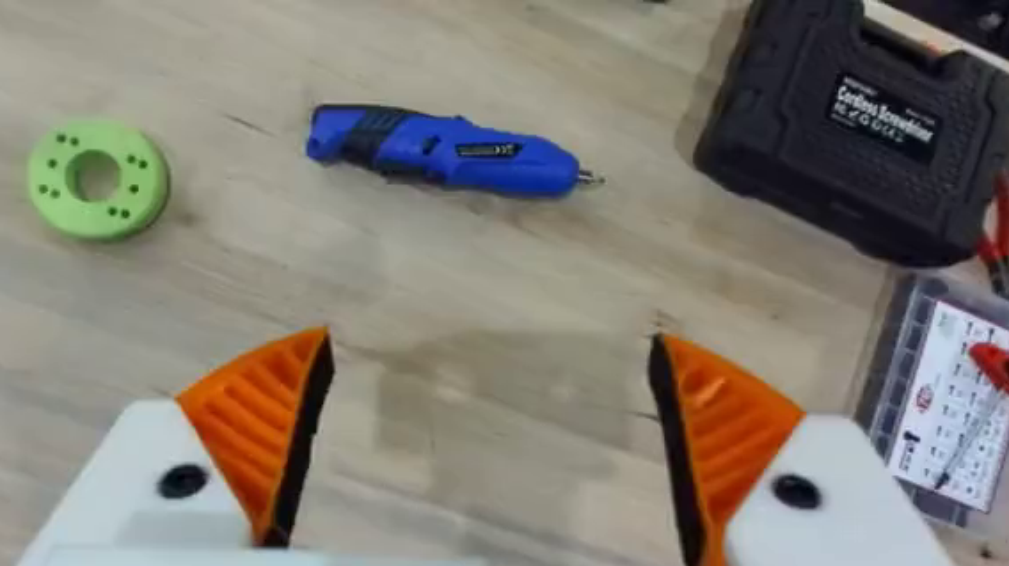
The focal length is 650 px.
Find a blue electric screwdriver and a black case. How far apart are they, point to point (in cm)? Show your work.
Blue electric screwdriver: pixel (404, 142), depth ≈ 47.3 cm
Black case: pixel (889, 185), depth ≈ 50.0 cm
Offset in the image plane ≈ 37.2 cm
Depth offset = 50.0 − 47.3 = 2.7 cm
Straight-line distance = √(offset in the image plane² + depth offset²) = √(37.2² + 2.7²) = 37.3 cm
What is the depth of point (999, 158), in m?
0.516
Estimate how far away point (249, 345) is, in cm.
48.9
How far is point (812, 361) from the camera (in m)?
0.549
